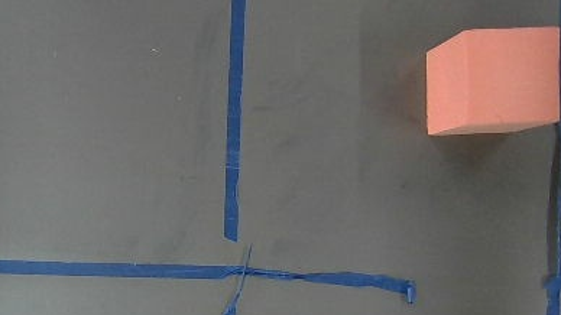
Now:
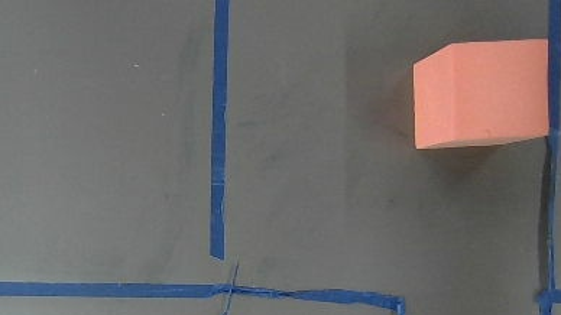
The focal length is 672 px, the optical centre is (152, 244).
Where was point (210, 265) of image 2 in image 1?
[224, 246]
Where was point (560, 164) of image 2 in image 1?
out of view
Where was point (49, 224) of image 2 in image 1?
[67, 205]
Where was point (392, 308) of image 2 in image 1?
[403, 292]
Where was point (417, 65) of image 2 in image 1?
[429, 53]
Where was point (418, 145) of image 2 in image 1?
[430, 131]
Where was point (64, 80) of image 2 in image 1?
[83, 63]
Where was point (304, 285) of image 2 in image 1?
[316, 268]
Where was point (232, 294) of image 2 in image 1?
[244, 275]
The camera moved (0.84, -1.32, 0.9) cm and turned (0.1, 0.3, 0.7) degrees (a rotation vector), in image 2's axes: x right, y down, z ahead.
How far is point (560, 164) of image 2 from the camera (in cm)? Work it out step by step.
In image 1: out of view, so can't triangulate
Depth ≈ 47.9 cm
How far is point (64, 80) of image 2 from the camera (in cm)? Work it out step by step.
In image 1: (83, 63)
Lens distortion: small
With the camera's turn undone = (83, 63) rotated by (-0.1, -0.3, -0.7) degrees = (77, 65)
Shift in y = 65 − 80 = -15 px
Pixels from centre = 65 − 244 = -179 px
Depth = (focal length × move down − pixels from centre × move ahead) ÷ shift = (672 × (-1.32) − (-179) × 0.9) ÷ (-15) = (-887.04 − (-161.1)) ÷ (-15) = -725.94 ÷ (-15) = 48.4 cm
